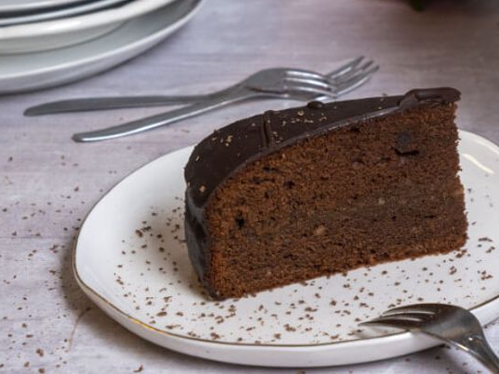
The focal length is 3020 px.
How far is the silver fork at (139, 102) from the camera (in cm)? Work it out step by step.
Endpoints: (24, 115), (377, 69)
Actual size ≈ 17.0 cm
Size in the image = √((377 - 24)² + (115 - 69)²) = 356 px
Distance from the camera = focal length × actual size / size in the image = 3020 × 17.0 / 356 = 144.2 cm
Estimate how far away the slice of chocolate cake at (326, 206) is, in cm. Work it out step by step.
Endpoints: (183, 219), (459, 161)
Actual size ≈ 11.9 cm
Size in the image = √((459 - 183)² + (219 - 161)²) = 282 px
Distance from the camera = focal length × actual size / size in the image = 3020 × 11.9 / 282 = 127.4 cm
